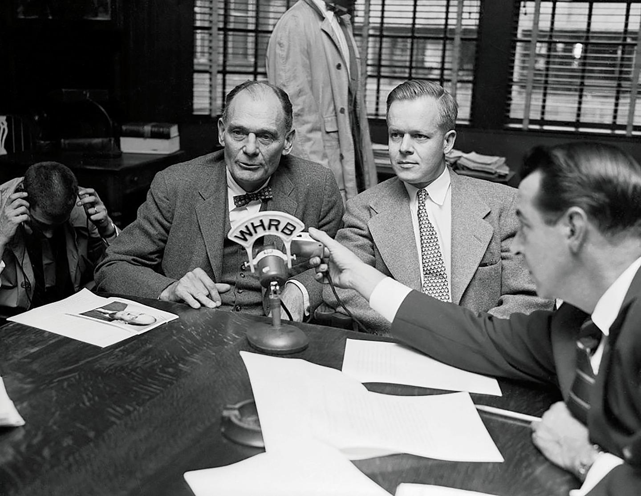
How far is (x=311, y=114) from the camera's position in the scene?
297 cm

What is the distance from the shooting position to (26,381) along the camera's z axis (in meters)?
1.29

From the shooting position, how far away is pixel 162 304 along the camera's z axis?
1.78m

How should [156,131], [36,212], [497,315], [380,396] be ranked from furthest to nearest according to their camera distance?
[156,131], [36,212], [497,315], [380,396]

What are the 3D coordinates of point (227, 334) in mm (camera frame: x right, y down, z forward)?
(-211, 195, 1568)

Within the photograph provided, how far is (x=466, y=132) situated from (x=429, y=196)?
298 centimetres

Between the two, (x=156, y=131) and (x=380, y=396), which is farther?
(x=156, y=131)

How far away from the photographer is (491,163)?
4.48 m

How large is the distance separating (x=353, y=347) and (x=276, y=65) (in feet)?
5.88

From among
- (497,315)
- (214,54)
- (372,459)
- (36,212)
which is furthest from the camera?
(214,54)

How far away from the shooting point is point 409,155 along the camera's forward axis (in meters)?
2.08

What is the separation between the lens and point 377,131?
200 inches

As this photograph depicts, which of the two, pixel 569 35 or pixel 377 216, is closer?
pixel 377 216

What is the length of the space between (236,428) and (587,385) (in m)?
0.58

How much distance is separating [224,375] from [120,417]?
0.24 metres

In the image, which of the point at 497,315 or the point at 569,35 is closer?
the point at 497,315

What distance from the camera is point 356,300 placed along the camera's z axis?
1994mm

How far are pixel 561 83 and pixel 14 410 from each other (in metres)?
4.52

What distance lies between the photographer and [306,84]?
118 inches

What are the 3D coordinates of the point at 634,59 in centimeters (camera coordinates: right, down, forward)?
(210, -126, 464)

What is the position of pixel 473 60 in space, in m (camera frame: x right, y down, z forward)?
(1.08, -1.33, 4.91)

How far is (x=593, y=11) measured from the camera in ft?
15.5

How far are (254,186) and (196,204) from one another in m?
0.20
